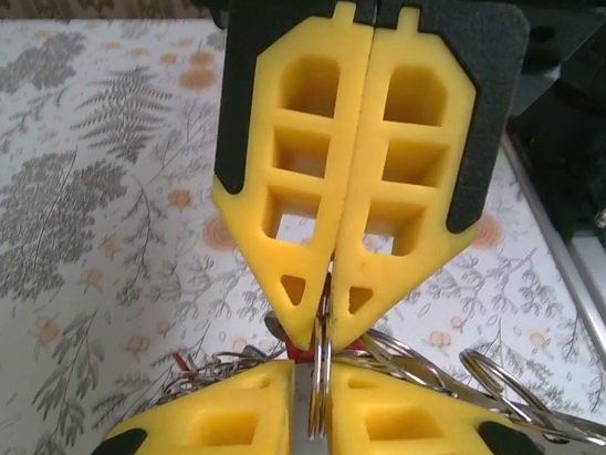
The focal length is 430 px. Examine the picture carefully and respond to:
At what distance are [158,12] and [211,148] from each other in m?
0.32

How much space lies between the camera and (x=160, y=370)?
277 mm

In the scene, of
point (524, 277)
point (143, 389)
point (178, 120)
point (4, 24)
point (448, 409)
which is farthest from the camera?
point (4, 24)

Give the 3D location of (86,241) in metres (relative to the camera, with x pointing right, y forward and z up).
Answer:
(-0.170, 0.338, -0.011)

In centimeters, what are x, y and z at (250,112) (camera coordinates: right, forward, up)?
(-1.0, 8.1, 2.2)

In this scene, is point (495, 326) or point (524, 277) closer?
point (495, 326)

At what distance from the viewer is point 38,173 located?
1.257ft

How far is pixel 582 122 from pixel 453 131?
347 mm

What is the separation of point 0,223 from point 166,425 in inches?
14.15

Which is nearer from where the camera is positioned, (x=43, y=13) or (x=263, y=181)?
(x=263, y=181)

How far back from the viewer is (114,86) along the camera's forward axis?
46.4 centimetres

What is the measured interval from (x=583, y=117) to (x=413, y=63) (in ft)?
1.14

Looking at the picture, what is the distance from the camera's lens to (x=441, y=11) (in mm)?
74

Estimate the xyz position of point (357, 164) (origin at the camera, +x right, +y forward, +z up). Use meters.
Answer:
(0.010, 0.081, 0.012)

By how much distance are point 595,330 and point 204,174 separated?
0.33 meters

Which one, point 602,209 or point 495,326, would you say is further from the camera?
point 602,209

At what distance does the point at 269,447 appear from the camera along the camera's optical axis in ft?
0.21

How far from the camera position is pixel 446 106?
7.7 cm

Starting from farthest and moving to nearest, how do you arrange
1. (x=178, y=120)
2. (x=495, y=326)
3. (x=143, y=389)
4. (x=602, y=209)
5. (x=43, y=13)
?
(x=43, y=13) → (x=178, y=120) → (x=602, y=209) → (x=495, y=326) → (x=143, y=389)

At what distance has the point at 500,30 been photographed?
0.07 metres

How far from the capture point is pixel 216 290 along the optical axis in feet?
1.03

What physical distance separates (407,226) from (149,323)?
0.825 ft

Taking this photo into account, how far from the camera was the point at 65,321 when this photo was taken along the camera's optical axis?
297mm
